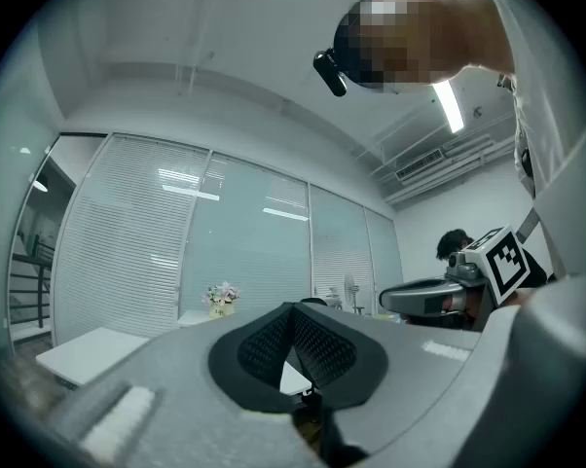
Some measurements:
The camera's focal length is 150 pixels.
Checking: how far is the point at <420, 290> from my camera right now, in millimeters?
Around 135 millimeters.
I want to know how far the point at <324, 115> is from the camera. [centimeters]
Estimated at 170.7 centimeters.
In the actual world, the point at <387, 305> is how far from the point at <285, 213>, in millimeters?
Straight line: 1270 millimeters.
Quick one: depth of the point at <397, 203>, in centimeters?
Roughly 271.0 centimeters.
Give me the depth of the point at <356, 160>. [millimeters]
It's roughly 2467 millimeters from the lens.
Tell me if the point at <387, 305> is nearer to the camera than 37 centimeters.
yes
